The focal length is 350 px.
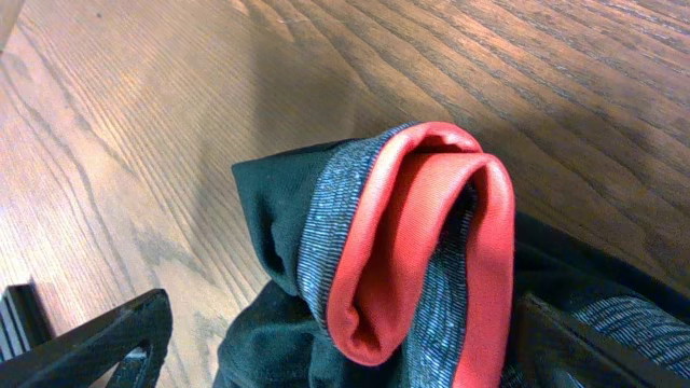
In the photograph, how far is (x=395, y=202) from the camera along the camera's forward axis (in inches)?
3.44

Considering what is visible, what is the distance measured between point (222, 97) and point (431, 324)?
0.850 feet

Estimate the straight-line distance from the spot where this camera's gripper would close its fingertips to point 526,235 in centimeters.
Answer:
12.3

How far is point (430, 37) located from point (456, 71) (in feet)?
0.096

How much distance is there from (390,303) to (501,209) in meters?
0.035

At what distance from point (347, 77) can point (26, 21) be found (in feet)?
1.861

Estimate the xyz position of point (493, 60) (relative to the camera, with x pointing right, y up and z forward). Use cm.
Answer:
(8.4, 7.3, 19.3)

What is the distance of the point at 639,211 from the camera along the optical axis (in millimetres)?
155

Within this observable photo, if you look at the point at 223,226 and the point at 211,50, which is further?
the point at 211,50

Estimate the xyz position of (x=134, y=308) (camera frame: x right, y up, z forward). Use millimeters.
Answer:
(-48, -27, 80)

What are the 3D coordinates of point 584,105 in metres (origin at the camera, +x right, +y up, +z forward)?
(0.119, 0.043, 0.170)

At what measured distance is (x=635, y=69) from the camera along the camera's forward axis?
16.2 cm

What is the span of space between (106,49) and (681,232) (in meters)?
0.513

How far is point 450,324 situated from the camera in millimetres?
91

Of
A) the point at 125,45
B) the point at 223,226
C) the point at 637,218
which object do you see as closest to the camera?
the point at 637,218

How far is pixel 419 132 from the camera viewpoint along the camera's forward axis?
8.7 cm

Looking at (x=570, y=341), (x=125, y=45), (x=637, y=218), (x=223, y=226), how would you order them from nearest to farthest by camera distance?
(x=570, y=341)
(x=637, y=218)
(x=223, y=226)
(x=125, y=45)

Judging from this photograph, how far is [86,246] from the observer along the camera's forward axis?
0.360m

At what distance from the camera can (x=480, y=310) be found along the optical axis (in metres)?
0.086

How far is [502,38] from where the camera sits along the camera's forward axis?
19.2cm

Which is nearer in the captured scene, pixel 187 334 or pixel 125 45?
pixel 187 334

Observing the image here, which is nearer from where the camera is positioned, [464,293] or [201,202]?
[464,293]

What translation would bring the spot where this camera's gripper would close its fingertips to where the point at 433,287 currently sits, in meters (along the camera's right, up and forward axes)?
(0.025, 0.009, 0.000)

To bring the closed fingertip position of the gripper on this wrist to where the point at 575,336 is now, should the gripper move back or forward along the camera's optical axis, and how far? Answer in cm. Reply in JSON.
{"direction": "back", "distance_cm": 2.3}

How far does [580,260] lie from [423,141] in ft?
0.410

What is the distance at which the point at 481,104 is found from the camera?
193 millimetres

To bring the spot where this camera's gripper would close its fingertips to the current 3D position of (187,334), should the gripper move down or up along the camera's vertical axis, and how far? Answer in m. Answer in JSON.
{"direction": "down", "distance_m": 0.078}
